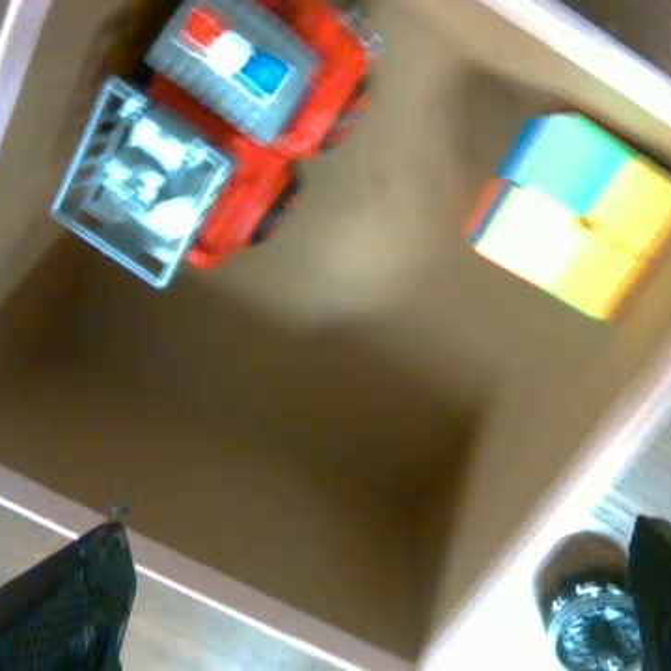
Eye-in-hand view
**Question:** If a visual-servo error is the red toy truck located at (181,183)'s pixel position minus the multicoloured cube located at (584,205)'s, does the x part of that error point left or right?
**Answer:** left

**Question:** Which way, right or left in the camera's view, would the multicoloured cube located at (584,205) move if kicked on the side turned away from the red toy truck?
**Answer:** left

